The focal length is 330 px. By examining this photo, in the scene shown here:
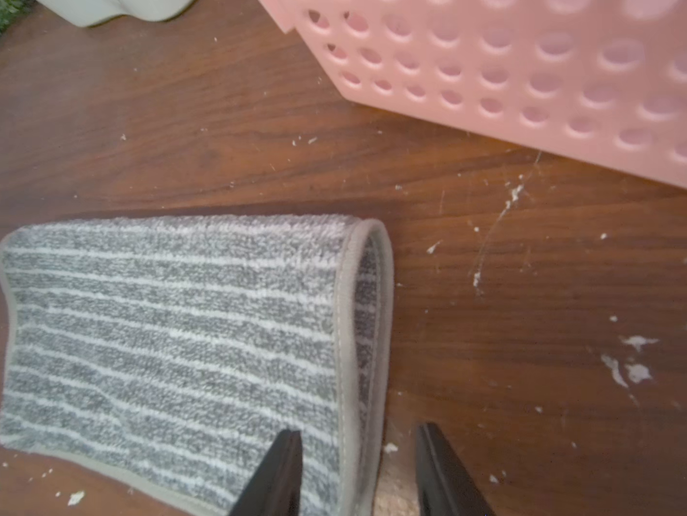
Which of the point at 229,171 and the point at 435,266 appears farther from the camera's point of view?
the point at 229,171

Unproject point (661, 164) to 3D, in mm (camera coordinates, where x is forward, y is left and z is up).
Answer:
(102, -99, 27)

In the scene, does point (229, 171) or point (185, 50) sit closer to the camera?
point (229, 171)

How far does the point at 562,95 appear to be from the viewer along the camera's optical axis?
0.095 m

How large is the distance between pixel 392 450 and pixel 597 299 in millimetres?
94

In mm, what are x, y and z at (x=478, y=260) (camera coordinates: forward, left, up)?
(132, -55, -1)

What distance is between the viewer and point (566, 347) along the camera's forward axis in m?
0.117

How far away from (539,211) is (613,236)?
0.025 meters

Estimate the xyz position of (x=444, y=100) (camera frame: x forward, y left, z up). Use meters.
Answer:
(0.123, -0.038, 0.056)

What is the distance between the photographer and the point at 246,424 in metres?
0.147

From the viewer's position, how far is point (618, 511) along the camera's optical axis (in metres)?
0.105

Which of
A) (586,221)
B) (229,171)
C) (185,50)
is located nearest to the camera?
(586,221)

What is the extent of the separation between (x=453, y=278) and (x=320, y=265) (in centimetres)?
5.5

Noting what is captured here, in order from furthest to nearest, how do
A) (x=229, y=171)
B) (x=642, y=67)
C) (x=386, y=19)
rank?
(x=229, y=171)
(x=386, y=19)
(x=642, y=67)

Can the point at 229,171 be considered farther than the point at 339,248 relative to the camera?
Yes

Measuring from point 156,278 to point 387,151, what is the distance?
5.29 inches

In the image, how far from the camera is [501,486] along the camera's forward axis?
11.8 cm

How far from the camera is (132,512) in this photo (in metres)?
0.175

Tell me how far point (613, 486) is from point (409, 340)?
7.8cm

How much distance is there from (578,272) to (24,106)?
16.82 inches

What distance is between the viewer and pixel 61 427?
7.49 inches

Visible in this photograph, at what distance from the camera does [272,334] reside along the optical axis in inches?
5.57

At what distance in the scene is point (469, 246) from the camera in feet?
0.440
